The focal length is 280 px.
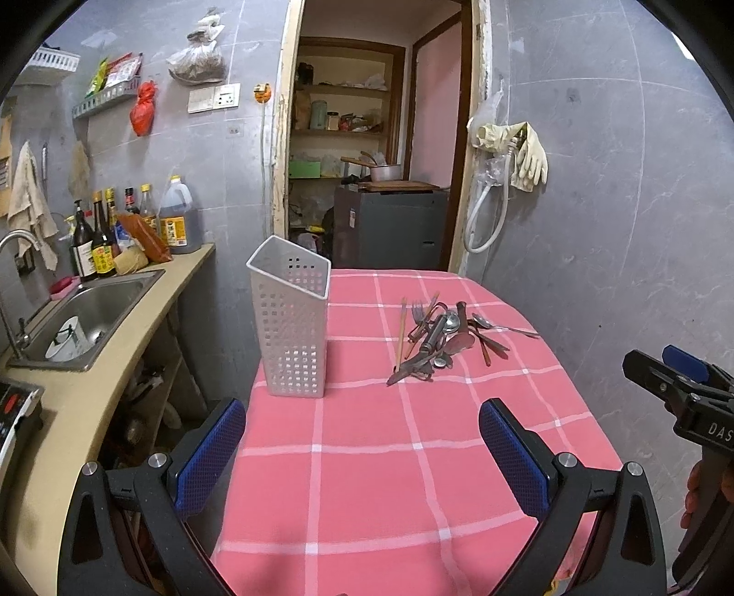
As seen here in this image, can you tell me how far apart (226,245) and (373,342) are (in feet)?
2.282

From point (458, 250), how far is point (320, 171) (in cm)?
130.7

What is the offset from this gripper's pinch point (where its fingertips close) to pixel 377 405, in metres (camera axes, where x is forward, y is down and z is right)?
(0.192, 0.067, 0.018)

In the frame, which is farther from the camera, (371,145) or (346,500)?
(371,145)

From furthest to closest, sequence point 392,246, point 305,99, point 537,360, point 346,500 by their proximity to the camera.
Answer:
point 305,99 → point 392,246 → point 537,360 → point 346,500

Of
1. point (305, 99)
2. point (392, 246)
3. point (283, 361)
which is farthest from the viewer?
point (305, 99)

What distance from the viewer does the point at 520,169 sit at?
713 mm

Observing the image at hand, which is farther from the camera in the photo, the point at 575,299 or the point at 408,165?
the point at 408,165

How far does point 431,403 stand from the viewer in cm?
33.0

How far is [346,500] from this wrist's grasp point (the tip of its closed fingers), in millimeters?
150

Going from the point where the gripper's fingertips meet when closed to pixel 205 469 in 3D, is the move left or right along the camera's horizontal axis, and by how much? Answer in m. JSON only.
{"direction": "left", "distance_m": 0.049}

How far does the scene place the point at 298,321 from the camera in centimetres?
27.4

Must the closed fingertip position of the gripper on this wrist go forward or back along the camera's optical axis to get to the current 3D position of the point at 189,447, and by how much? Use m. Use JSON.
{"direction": "back", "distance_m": 0.061}

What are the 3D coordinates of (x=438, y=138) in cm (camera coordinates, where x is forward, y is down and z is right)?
(139.1, -108.3, 45.6)

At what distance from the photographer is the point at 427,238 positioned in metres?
1.437

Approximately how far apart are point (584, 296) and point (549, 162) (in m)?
0.455

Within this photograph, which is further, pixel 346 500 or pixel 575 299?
pixel 575 299

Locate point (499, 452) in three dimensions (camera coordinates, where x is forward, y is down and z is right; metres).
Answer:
(0.083, 0.047, 0.048)

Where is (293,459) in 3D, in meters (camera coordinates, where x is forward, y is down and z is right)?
(0.248, 0.138, -0.067)

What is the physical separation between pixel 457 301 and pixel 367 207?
0.870m

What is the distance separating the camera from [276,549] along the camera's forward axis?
0.162 metres

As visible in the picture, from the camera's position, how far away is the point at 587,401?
2.035 feet

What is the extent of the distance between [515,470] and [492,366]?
358mm

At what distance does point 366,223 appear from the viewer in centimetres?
130.9

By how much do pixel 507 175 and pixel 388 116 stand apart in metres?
1.509

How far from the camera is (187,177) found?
700mm

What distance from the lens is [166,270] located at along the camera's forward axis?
0.631 meters
